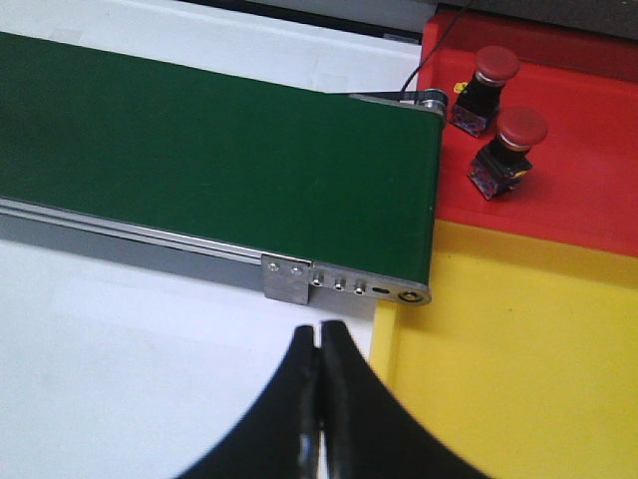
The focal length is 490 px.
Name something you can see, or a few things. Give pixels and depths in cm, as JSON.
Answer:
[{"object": "red tray", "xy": [588, 180], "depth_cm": 45.0}, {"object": "yellow tray", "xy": [498, 360], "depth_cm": 36.0}]

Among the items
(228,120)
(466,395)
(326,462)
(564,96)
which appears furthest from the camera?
(564,96)

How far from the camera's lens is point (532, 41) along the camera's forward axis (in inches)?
19.81

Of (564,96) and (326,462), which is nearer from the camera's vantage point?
(326,462)

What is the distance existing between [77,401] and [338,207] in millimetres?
221

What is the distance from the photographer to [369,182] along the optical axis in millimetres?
353

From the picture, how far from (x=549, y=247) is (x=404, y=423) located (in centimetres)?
35.3

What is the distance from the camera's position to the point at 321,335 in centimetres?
10.6

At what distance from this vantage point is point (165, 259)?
1.282ft

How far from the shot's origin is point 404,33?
53.9 centimetres

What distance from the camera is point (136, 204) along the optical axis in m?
0.332

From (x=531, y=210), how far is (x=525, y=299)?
0.286 feet

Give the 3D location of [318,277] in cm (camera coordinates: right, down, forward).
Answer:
(0.2, 3.3, 32.2)

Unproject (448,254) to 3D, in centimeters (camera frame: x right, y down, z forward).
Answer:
(10.9, 2.2, 40.4)

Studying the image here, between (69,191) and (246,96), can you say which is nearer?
(69,191)

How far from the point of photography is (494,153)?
401 millimetres

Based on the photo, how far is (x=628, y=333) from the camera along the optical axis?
37.7cm

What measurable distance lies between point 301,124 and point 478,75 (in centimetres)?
16.1
